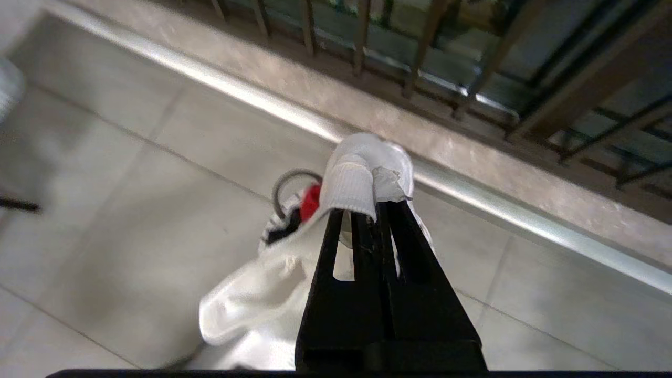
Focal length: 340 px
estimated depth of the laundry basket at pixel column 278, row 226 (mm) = 760
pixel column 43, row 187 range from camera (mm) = 1122
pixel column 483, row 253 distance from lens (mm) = 1028
